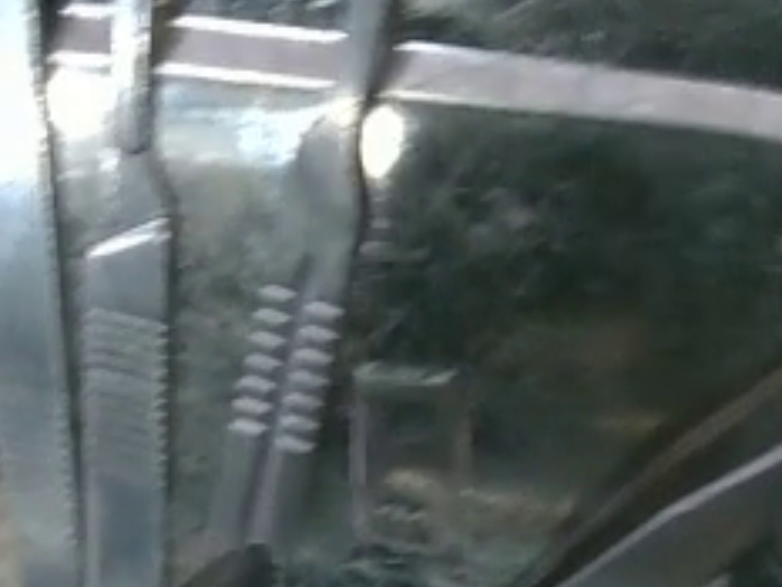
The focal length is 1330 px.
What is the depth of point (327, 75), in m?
0.129
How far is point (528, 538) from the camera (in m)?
0.153
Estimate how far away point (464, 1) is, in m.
0.123
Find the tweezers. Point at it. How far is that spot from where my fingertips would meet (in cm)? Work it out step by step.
Where the fingertips would meet: at (500, 582), depth ≈ 14.9 cm
Tweezers: at (713, 494), depth ≈ 14.2 cm
Forward = object depth - fingertip depth = 14.2 - 14.9 = -0.7 cm
Right of the fingertips ≈ 2.3 cm
Down from the fingertips ≈ -1.0 cm
Straight-line distance = √(forward² + right² + down²) = √((-0.7)² + 2.3² + (-1.0)²) = 2.6 cm
